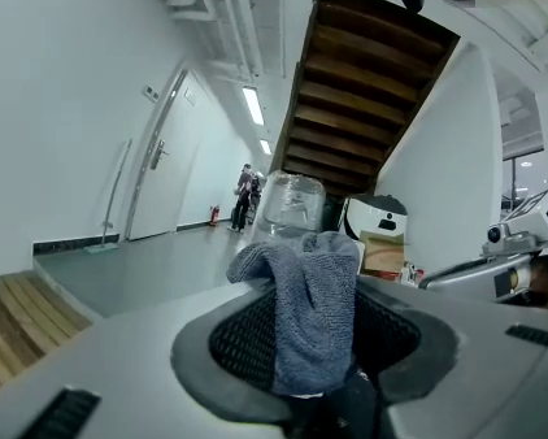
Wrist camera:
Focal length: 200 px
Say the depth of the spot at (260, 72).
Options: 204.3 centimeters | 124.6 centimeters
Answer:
204.3 centimeters
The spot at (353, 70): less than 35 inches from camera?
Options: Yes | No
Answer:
No
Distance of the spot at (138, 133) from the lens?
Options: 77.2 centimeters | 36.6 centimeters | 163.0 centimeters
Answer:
163.0 centimeters
